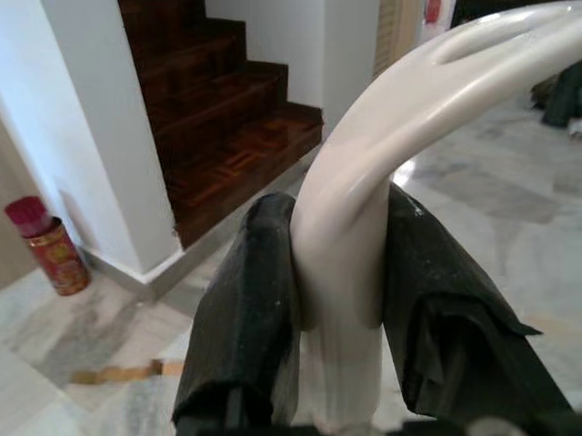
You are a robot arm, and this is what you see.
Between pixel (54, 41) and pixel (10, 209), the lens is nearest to pixel (54, 41).
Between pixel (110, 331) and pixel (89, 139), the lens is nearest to pixel (89, 139).
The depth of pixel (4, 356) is 99.2 centimetres.
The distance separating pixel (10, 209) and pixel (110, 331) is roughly 42.8 centimetres.
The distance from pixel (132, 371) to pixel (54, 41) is 79.1 centimetres.
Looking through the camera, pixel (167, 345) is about 100.3 centimetres away.
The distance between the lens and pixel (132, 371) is 94.8 centimetres.
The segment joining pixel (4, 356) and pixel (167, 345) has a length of 43.8 centimetres.
